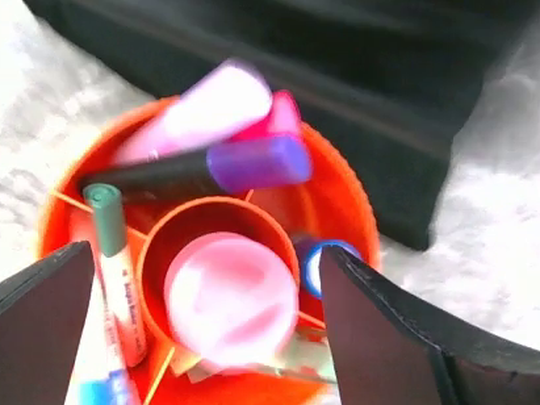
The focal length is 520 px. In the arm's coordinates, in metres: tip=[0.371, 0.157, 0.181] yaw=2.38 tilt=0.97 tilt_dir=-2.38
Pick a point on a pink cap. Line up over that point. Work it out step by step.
Pink cap: pixel (230, 292)
Where the gripper would land: (201, 254)
Error right in the image: about 0.010 m
Error up in the image: about -0.012 m
Image right, in the arm's axes = (cos(yaw), sin(yaw)) = (cos(2.38), sin(2.38)) = (-0.724, 0.690)
Image up, in the arm's axes = (-sin(yaw), cos(yaw)) = (-0.690, -0.724)
Move = error right * image right + error up * image up = 0.010 * (-0.724, 0.690) + (-0.012) * (-0.690, -0.724) = (0.001, 0.016) m
Target = tip + move = (0.371, 0.157) + (0.001, 0.016) = (0.372, 0.173) m
Distance to move = sqrt(0.001^2 + 0.016^2) = 0.016 m
Lined up before the move (within 0.02 m)? 0.016 < 0.02, so yes
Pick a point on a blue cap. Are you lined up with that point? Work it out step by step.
Blue cap: pixel (96, 392)
Where the gripper would land: (201, 254)
Error right in the image: about -0.039 m
Error up in the image: about -0.054 m
Image right, in the arm's axes = (cos(yaw), sin(yaw)) = (cos(2.38), sin(2.38)) = (-0.724, 0.690)
Image up, in the arm's axes = (-sin(yaw), cos(yaw)) = (-0.690, -0.724)
Move = error right * image right + error up * image up = -0.039 * (-0.724, 0.690) + (-0.054) * (-0.690, -0.724) = (0.065, 0.012) m
Target = tip + move = (0.371, 0.157) + (0.065, 0.012) = (0.436, 0.169) m
Distance to move = sqrt(0.065^2 + 0.012^2) = 0.066 m
Lined up (within 0.02 m)? 0.066 >= 0.02, so no
